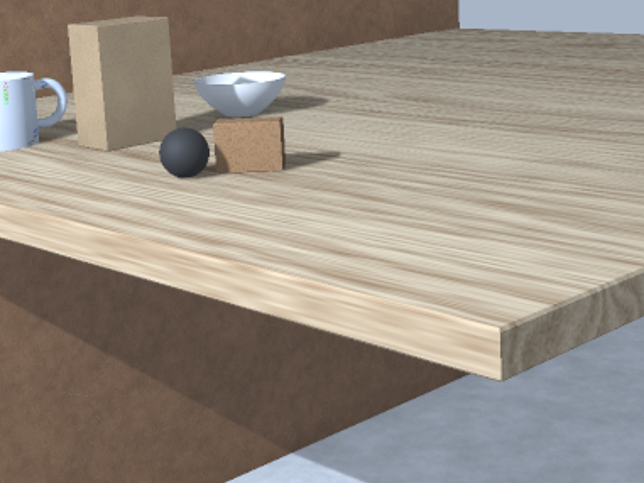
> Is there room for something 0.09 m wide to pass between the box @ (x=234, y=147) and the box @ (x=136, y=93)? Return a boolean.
true
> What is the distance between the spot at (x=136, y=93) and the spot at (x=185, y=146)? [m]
0.20 m
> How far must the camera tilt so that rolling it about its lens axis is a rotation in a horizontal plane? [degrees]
75 degrees
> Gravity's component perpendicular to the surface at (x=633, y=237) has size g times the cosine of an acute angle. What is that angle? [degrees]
0 degrees
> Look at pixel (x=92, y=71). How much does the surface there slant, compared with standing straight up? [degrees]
0 degrees
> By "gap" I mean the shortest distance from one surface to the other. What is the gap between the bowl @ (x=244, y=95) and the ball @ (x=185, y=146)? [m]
0.26 m
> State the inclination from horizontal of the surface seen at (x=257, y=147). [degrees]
90 degrees
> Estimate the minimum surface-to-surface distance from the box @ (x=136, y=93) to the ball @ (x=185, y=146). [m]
0.15 m
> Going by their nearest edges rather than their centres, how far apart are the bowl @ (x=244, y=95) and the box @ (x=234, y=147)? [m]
0.24 m
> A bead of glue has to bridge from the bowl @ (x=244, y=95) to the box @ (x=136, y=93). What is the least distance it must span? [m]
0.08 m
